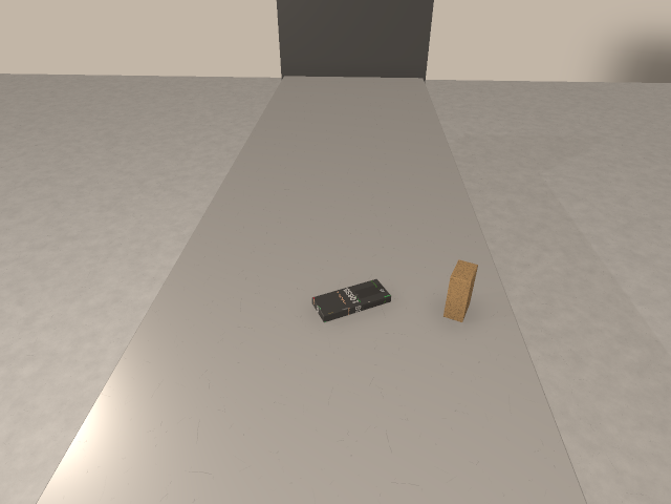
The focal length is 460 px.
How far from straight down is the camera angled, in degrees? 55
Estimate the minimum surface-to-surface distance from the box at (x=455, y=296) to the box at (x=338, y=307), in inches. 3.2
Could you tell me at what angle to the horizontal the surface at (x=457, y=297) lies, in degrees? 90
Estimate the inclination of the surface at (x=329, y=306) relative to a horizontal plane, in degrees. 0
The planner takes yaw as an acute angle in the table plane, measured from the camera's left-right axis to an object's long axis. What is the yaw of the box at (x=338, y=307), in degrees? 24
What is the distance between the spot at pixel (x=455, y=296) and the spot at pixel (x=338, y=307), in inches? 6.6
